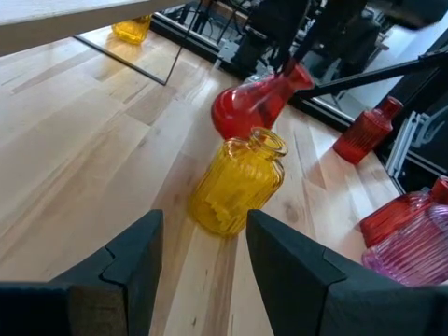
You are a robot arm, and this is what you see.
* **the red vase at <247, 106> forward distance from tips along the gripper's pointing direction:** 208 millimeters.
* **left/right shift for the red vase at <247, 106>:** 54 millimeters right.
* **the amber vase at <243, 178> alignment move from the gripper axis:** 39 millimeters right; 36 millimeters down.
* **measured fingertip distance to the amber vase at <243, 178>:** 145 millimeters.
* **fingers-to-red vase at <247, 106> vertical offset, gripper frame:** 12 millimeters up.
